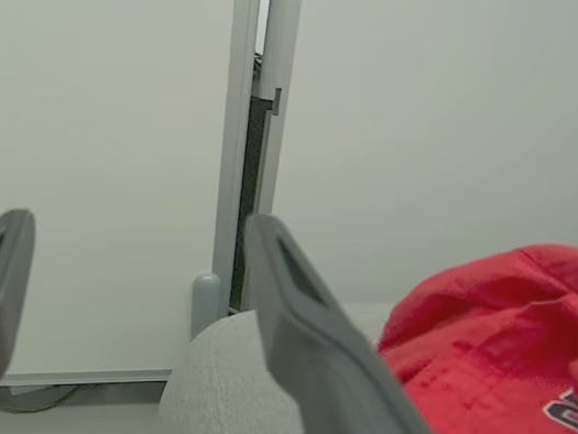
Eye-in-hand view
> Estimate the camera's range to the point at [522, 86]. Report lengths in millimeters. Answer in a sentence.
In this image, the depth of the point at [522, 86] is roughly 781 millimeters.
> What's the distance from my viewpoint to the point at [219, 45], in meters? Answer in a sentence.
The z-distance from the camera to the point at [219, 45] is 0.635 meters.
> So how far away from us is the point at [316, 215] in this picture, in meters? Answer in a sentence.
The depth of the point at [316, 215] is 0.767 meters.
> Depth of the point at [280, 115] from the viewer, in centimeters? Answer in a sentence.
Seen from the camera, the point at [280, 115] lies at a depth of 69.3 centimeters.
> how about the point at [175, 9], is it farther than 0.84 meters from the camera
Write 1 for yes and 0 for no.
0
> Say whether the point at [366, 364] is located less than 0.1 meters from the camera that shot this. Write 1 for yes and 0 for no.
1
